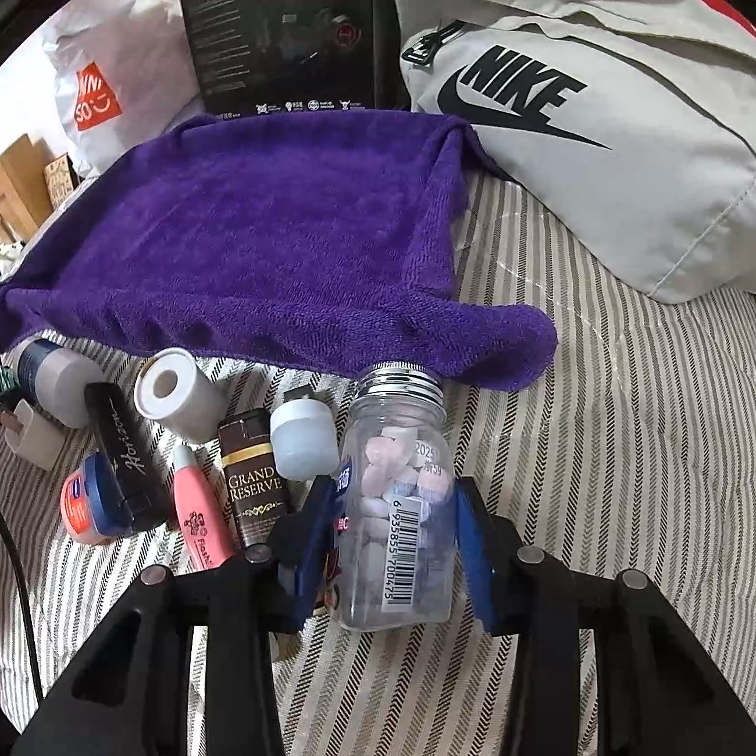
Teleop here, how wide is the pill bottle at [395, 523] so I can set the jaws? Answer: Maybe 3.3 centimeters.
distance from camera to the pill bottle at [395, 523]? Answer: 8.9 centimeters, roughly.
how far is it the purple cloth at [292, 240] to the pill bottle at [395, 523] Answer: Looks like 16.0 centimeters.
